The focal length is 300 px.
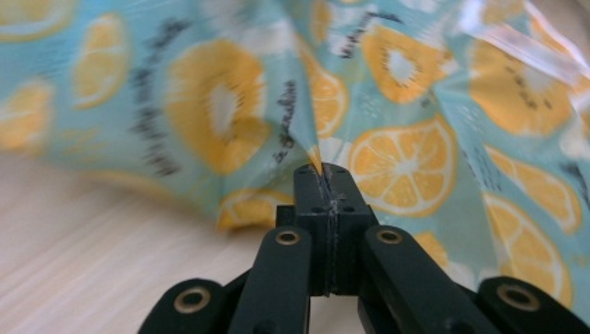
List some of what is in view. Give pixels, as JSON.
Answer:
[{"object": "printed fabric", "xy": [210, 105]}]

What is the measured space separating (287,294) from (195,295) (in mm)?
20

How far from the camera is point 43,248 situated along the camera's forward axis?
0.404ft

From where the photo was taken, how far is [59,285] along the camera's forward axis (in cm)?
11.7

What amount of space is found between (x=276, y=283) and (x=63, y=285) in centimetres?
10.7

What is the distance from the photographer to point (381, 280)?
64mm

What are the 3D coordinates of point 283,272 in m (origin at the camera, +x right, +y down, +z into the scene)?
(-0.003, 0.022, 0.063)

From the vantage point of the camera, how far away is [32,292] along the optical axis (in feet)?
0.379

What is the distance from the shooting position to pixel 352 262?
3.15 inches

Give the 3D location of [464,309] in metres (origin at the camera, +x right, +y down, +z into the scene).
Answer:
(0.029, 0.024, 0.051)

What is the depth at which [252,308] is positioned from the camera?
0.055 m

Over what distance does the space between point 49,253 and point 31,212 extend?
2.2 cm

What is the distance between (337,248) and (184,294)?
0.039 metres

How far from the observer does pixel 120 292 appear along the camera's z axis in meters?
0.118

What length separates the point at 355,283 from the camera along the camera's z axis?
8.1cm
